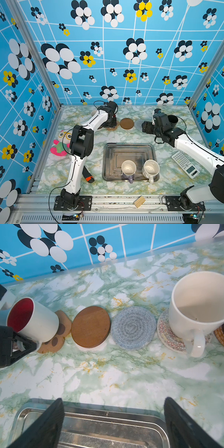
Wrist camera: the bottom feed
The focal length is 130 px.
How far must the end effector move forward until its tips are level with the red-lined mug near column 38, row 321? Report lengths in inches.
7.7 inches

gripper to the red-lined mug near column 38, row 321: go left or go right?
left

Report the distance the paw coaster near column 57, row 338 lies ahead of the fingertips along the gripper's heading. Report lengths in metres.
0.244 metres

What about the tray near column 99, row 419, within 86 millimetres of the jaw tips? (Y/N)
N

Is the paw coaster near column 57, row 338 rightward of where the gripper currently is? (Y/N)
N

